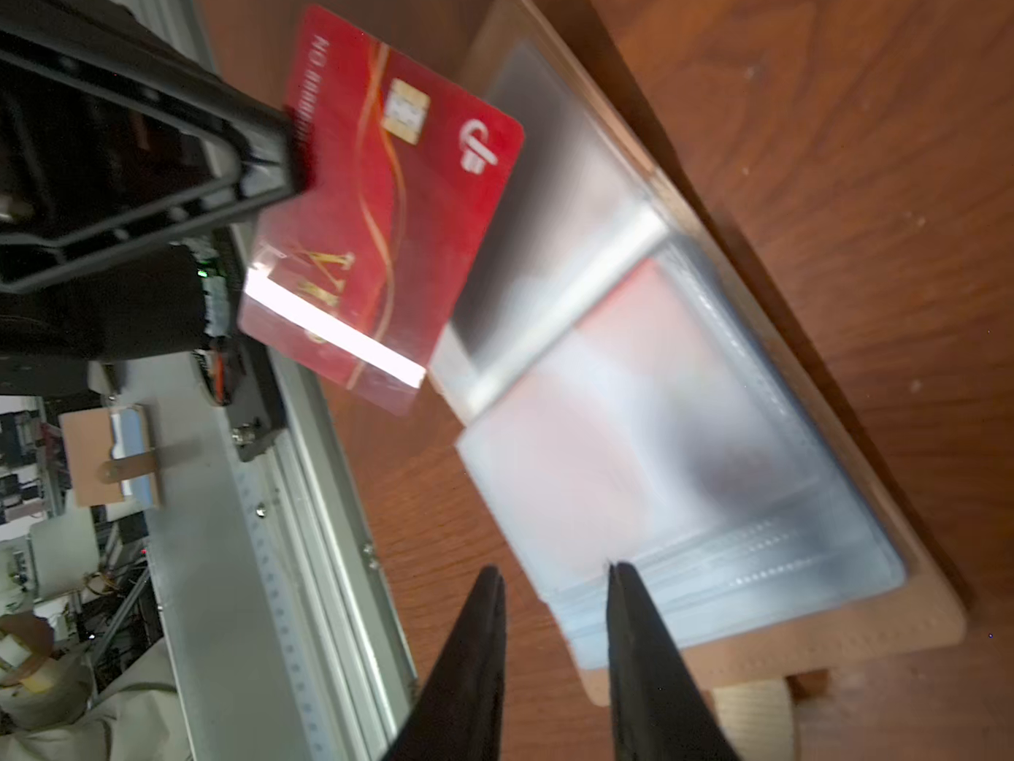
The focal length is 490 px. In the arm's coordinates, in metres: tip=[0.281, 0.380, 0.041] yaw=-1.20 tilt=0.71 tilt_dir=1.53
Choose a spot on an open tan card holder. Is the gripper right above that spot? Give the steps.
Open tan card holder: pixel (933, 617)
Going straight down, the gripper lands at: (651, 518)
Error right in the image ≈ 0.055 m
Error up in the image ≈ 0.003 m
Image right, in the arm's axes = (cos(yaw), sin(yaw)) = (cos(-1.20), sin(-1.20)) = (0.362, -0.932)
Image up, in the arm's axes = (-sin(yaw), cos(yaw)) = (0.932, 0.362)
Move = error right × image right + error up × image up = 0.055 × (0.362, -0.932) + 0.003 × (0.932, 0.362) = (0.023, -0.050) m
Target = tip + move = (0.281, 0.380) + (0.023, -0.050) = (0.304, 0.330) m
Distance to move = √(0.023² + (-0.050)²) = 0.055 m
Lined up (within 0.02 m)? 0.055 ≥ 0.02, so no
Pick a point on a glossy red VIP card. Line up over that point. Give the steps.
Glossy red VIP card: pixel (384, 203)
Going straight down, the gripper lands at: (651, 518)
Error right in the image ≈ -0.064 m
Error up in the image ≈ 0.070 m
Image right, in the arm's axes = (cos(yaw), sin(yaw)) = (cos(-1.20), sin(-1.20)) = (0.362, -0.932)
Image up, in the arm's axes = (-sin(yaw), cos(yaw)) = (0.932, 0.362)
Move = error right × image right + error up × image up = -0.064 × (0.362, -0.932) + 0.070 × (0.932, 0.362) = (0.042, 0.085) m
Target = tip + move = (0.281, 0.380) + (0.042, 0.085) = (0.323, 0.465) m
Distance to move = √(0.042² + 0.085²) = 0.095 m
Lined up to begin with (within 0.02 m)? 0.095 ≥ 0.02, so no
